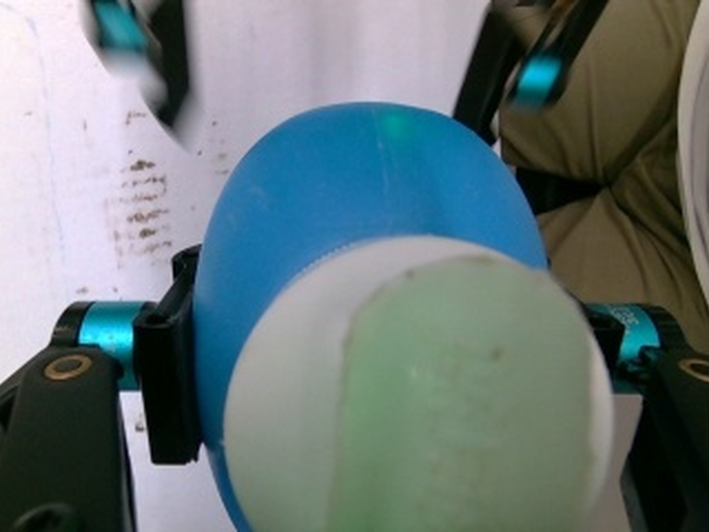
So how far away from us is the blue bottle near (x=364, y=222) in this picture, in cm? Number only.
7.7
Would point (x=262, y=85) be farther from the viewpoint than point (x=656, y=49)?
No.
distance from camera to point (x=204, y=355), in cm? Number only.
8.4
